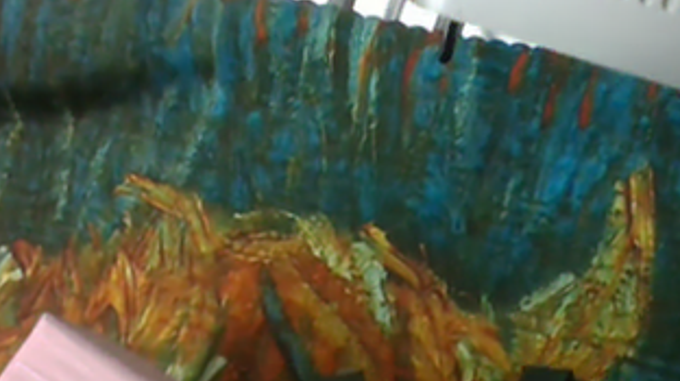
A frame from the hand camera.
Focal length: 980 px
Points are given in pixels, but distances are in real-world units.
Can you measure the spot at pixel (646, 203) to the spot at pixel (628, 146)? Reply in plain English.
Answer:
Best guess: 1.9 centimetres.
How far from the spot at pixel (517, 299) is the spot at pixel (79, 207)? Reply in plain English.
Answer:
Roughly 15.8 centimetres in a straight line.
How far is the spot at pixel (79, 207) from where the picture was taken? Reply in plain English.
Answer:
Maybe 36.2 centimetres.
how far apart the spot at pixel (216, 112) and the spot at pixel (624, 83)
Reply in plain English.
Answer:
The distance is about 14.1 centimetres.
